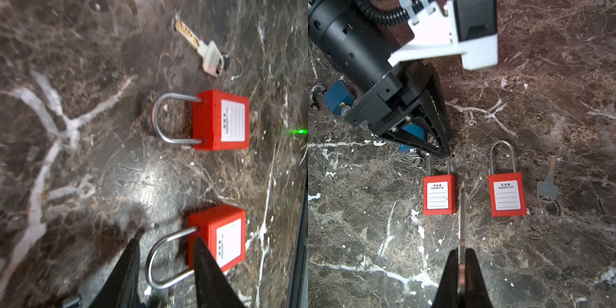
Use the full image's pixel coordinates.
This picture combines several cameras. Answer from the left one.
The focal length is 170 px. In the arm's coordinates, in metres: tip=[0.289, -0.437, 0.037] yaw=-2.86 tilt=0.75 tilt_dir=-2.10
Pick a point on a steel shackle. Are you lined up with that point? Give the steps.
Steel shackle: pixel (149, 266)
Where the gripper would land if it went straight down: (147, 235)
Offset right in the image ≈ -0.001 m
Offset up in the image ≈ -0.015 m
Image right, in the arm's axes = (cos(yaw), sin(yaw)) = (cos(-2.86), sin(-2.86)) = (-0.961, -0.278)
Image up, in the arm's axes = (-sin(yaw), cos(yaw)) = (0.278, -0.961)
Move = offset right · image right + offset up · image up = -0.001 · (-0.961, -0.278) + (-0.015) · (0.278, -0.961) = (-0.003, 0.015) m
Goal = tip + move = (0.289, -0.437) + (-0.003, 0.015) = (0.286, -0.422) m
Distance to move = √((-0.003)² + 0.015²) = 0.015 m
Lined up (within 0.02 m)? 0.015 < 0.02, so yes
